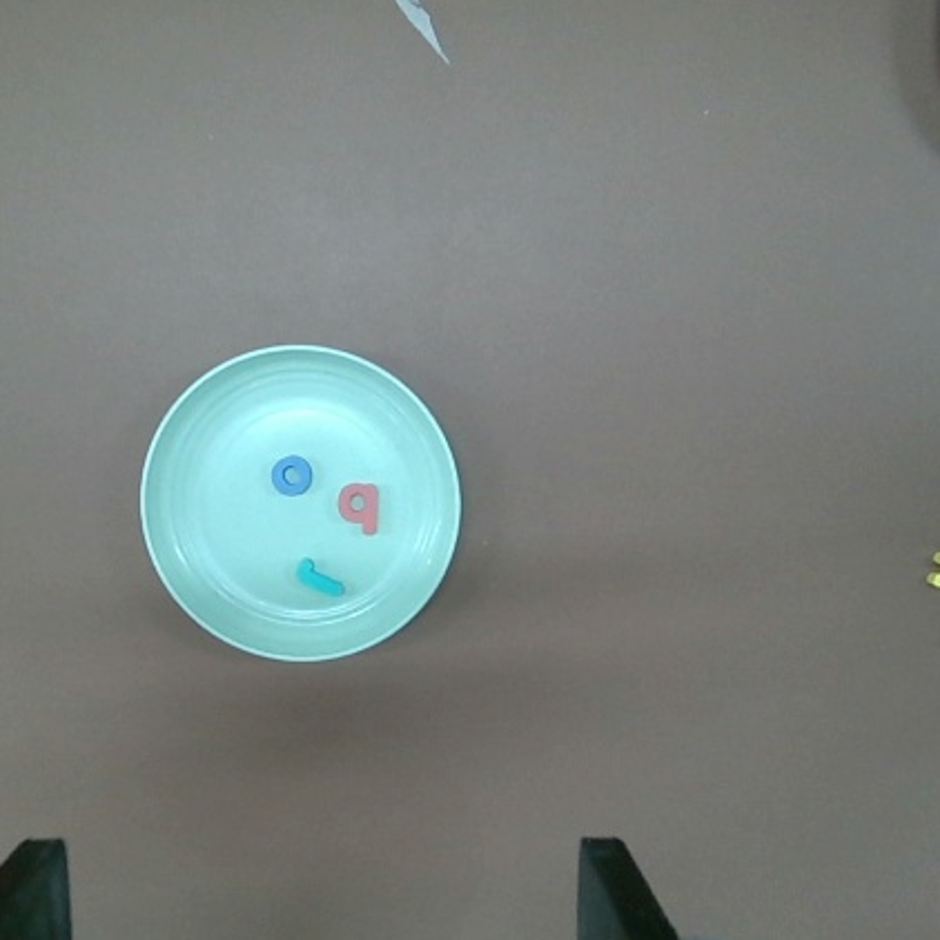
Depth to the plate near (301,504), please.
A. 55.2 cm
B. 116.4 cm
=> A
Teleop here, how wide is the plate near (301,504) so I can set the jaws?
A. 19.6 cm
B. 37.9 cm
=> A
